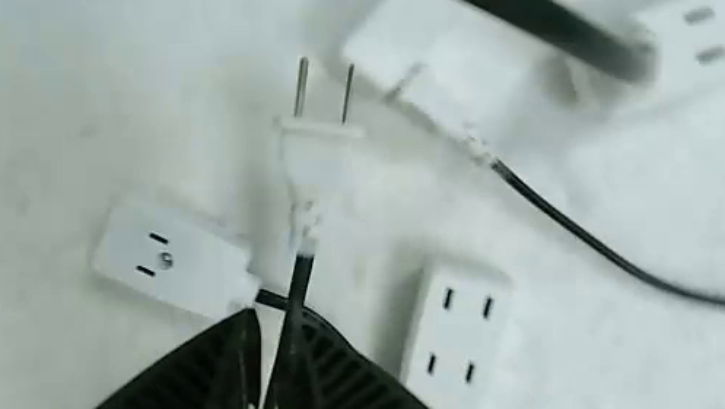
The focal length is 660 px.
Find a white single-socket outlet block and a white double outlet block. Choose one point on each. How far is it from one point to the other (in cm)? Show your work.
White single-socket outlet block: at (168, 259), depth ≈ 23.5 cm
White double outlet block: at (452, 342), depth ≈ 21.1 cm
Gap in the image plane ≈ 9.8 cm
Depth gap = 23.5 - 21.1 = 2.4 cm
Straight-line distance = sqrt(gap in the image plane^2 + depth gap^2) = sqrt(9.8^2 + 2.4^2) = 10.1 cm
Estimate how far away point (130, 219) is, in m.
0.239
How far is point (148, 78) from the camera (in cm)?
24.9
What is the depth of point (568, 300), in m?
0.216
